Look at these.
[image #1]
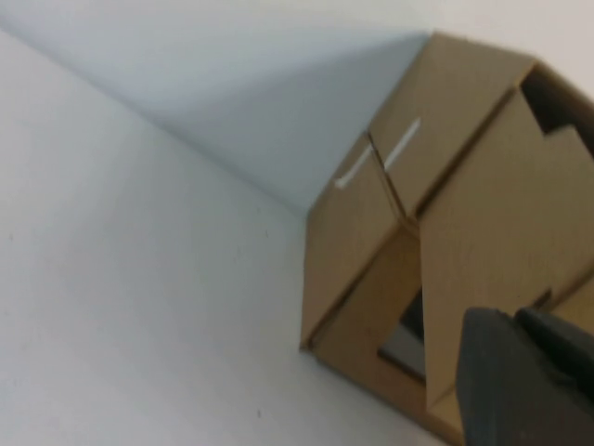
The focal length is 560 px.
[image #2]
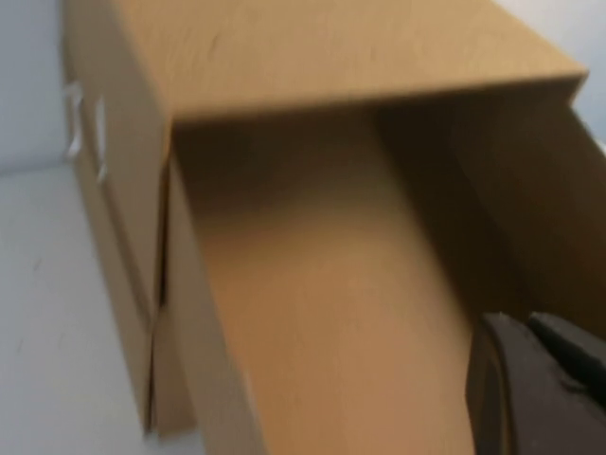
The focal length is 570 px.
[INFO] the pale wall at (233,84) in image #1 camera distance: 24 inches.
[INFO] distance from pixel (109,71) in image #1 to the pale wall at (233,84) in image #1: 5 inches.
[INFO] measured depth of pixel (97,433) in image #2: 15 inches.
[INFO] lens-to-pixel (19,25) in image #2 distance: 16 inches.
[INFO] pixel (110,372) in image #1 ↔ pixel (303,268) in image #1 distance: 12 inches.
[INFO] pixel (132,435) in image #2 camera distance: 15 inches.
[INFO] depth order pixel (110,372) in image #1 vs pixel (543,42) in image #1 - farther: Pixel (543,42) in image #1.
